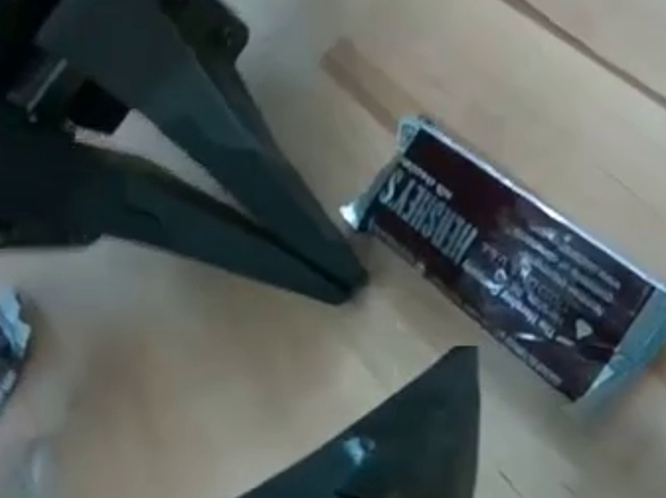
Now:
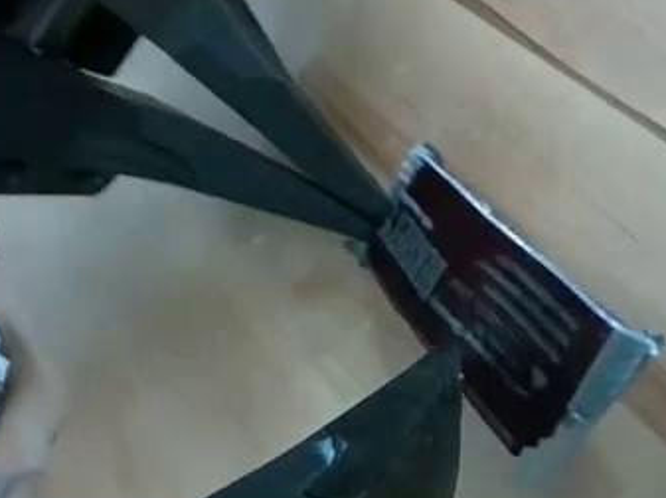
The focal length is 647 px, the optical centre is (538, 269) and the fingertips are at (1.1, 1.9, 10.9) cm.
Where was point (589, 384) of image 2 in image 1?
[634, 334]
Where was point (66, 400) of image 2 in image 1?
[85, 364]
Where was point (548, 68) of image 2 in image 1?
[569, 49]
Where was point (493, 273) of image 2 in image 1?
[526, 239]
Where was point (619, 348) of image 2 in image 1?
[660, 304]
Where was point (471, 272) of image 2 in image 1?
[503, 238]
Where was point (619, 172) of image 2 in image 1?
[640, 148]
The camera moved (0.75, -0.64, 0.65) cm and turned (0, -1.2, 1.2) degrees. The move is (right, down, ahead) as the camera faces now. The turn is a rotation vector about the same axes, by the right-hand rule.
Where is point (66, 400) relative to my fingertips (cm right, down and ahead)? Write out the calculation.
In image 1: (85, 364)
Lens distortion: small
Corrected for the turn = (85, 364) rotated by (0, 1.2, -1.2) degrees = (107, 372)
Disparity in x = 107 - 66 = 41 px
Pixels from centre = 107 - 538 = -431 px
Depth = (focal length · move right - pixels from centre · move ahead) / disparity = (647 · 0.75 - (-431) · 0.65) / 41 = (485.25 - (-280.15)) / 41 = 765.4 / 41 = 18.7 cm
Right of the camera ≈ -13.8 cm
Down from the camera ≈ 3.9 cm
From the fingertips = (right, down, depth) - fingertips = (-13.8, 3.9, 18.7) - (1.1, 1.9, 10.9) = (-14.9, 2.0, 7.8) cm
Between the fingers? no
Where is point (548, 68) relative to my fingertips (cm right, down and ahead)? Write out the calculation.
In image 1: (569, 49)
Lens distortion: small
Corrected for the turn = (569, 49) rotated by (0, 1.2, -1.2) degrees = (578, 48)
Disparity in x = 578 - 548 = 30 px
Pixels from centre = 578 - 538 = 40 px
Depth = (focal length · move right - pixels from centre · move ahead) / disparity = (647 · 0.75 - 40 · 0.65) / 30 = (485.25 - 26) / 30 = 459.25 / 30 = 15.3 cm
Right of the camera = (x - centre x) · depth / focal length = (548 - 538) · 15.3 / 647 = 0.2 cm
Down from the camera = (y - centre y) · depth / focal length = (68 - 269) · 15.3 / 647 = -4.8 cm
From the fingertips = (right, down, depth) - fingertips = (0.2, -4.8, 15.3) - (1.1, 1.9, 10.9) = (-0.9, -6.7, 4.4) cm
Between the fingers? no
